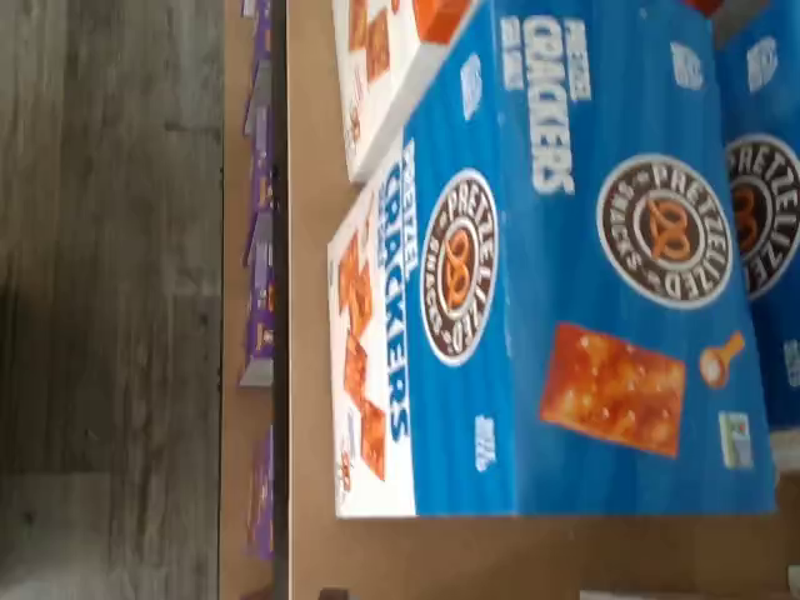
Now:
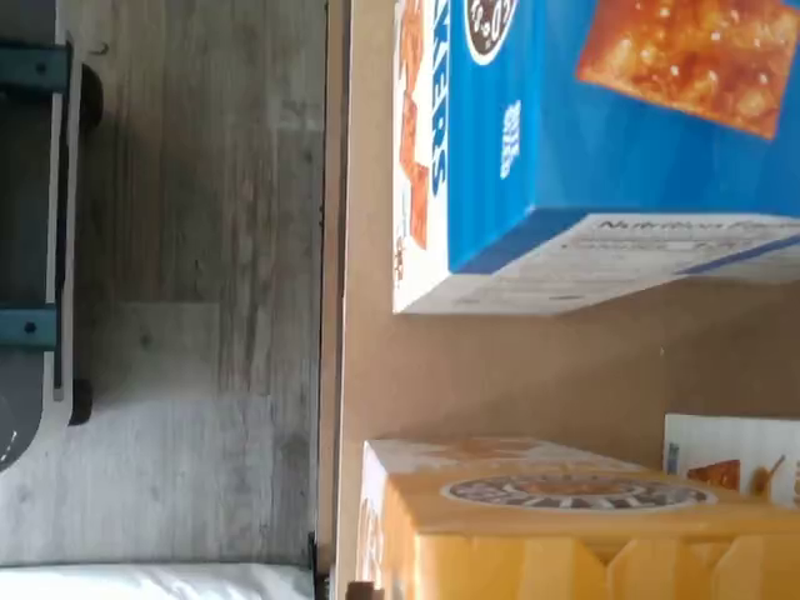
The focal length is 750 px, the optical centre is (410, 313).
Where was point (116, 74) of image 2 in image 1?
[6, 245]
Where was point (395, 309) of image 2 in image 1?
[339, 513]
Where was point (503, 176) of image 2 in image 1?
[478, 469]
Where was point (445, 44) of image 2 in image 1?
[401, 323]
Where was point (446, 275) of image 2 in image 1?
[411, 514]
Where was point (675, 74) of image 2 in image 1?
[607, 415]
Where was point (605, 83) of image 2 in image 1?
[560, 422]
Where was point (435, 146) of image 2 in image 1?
[393, 401]
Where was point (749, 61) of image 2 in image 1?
[655, 403]
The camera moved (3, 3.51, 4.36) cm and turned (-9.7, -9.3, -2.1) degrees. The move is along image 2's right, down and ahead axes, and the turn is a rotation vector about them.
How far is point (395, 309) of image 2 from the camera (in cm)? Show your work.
In image 1: (339, 513)
Lens distortion: small
Corrected for the turn = (339, 513) rotated by (9.7, 9.3, 2.1) degrees = (457, 381)
Disparity in y = 381 - 309 = 72 px
Pixels from centre = 381 - 313 = 68 px
Depth = (focal length * move down - pixels from centre * move ahead) / disparity = (750 * 3.51 - 68 * 4.36) / 72 = (2632.5 - 296.48) / 72 = 2336.02 / 72 = 32.4 cm
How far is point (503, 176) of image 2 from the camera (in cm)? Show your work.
In image 1: (478, 469)
Lens distortion: small
Corrected for the turn = (478, 469) rotated by (9.7, 9.3, 2.1) degrees = (598, 347)
Disparity in y = 347 - 176 = 171 px
Pixels from centre = 347 - 313 = 34 px
Depth = (focal length * move down - pixels from centre * move ahead) / disparity = (750 * 3.51 - 34 * 4.36) / 171 = (2632.5 - 148.24) / 171 = 2484.26 / 171 = 14.5 cm
